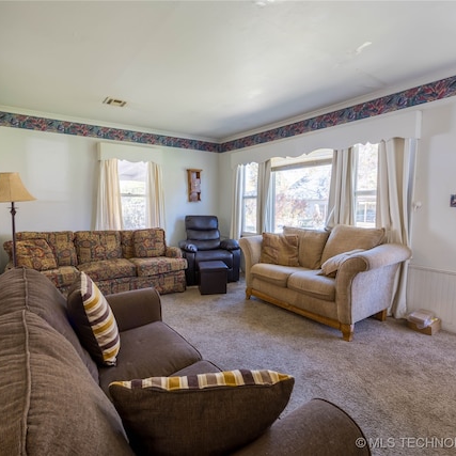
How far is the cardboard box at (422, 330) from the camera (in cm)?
265.4
